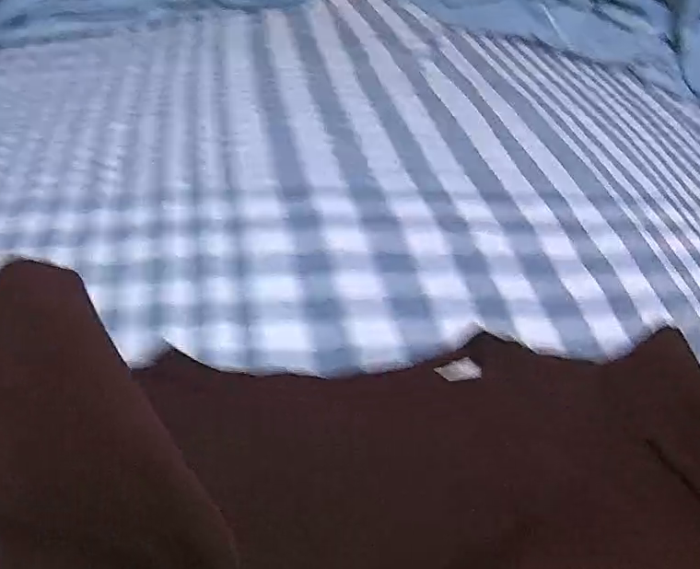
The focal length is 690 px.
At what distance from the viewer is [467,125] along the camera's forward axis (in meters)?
0.787

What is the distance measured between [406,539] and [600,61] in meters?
0.968

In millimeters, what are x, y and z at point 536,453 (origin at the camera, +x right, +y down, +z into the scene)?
(117, 98, 401)

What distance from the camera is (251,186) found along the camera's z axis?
24.36 inches

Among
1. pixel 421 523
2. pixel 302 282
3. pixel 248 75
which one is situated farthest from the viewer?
pixel 248 75

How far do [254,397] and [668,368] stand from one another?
29.9 centimetres

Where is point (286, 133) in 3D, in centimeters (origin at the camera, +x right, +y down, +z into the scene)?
(-6.2, -16.0, 71.1)

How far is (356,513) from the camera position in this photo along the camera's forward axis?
0.351 meters

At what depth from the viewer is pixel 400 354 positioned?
46.4 centimetres

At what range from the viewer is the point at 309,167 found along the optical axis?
2.159 feet

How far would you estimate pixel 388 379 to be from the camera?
0.437m

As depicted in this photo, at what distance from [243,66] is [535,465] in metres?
0.664

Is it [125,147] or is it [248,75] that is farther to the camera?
[248,75]

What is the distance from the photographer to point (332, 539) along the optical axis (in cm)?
33.7

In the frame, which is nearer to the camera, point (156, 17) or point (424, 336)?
point (424, 336)

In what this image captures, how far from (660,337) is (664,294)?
0.345 feet

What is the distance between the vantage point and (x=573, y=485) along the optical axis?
385mm

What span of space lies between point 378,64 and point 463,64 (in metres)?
0.140

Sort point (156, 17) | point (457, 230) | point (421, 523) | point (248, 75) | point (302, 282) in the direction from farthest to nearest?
point (156, 17) > point (248, 75) > point (457, 230) > point (302, 282) > point (421, 523)

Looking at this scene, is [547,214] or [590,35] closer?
[547,214]

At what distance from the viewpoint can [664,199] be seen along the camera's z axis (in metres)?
0.730

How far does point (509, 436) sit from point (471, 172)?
1.152ft

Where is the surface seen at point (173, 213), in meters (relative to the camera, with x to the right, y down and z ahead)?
(-0.148, -0.064, 0.570)
